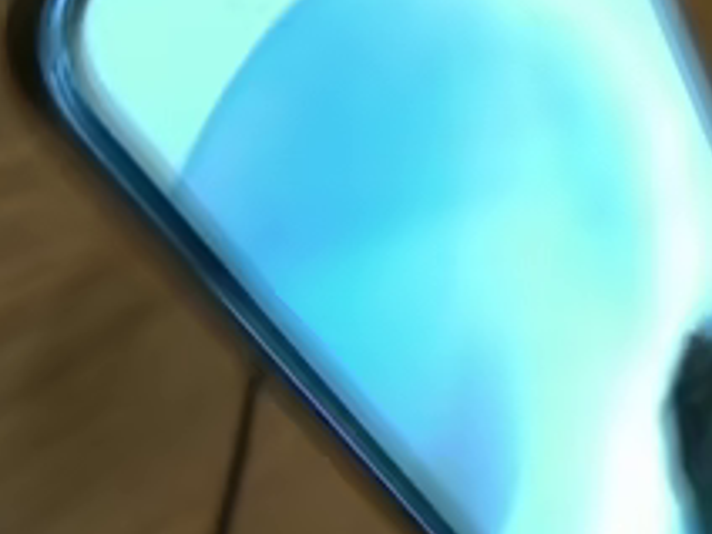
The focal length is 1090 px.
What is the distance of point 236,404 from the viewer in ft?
1.581

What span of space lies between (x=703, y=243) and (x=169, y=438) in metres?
0.334

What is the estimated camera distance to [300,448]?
523 millimetres

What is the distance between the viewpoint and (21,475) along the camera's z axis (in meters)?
0.399

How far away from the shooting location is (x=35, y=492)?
0.404m

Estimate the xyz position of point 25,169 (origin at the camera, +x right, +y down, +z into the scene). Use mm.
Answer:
(-112, -34, 382)

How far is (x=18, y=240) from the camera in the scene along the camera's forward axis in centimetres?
38.3

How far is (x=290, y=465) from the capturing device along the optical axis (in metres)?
0.518

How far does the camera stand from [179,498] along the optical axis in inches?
18.24

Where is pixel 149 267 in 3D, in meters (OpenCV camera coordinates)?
(-0.079, -0.001, 0.432)

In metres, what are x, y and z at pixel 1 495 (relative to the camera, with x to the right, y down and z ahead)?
(-0.121, 0.078, 0.392)

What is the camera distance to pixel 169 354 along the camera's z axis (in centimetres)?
44.7

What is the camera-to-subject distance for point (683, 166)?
0.475 feet
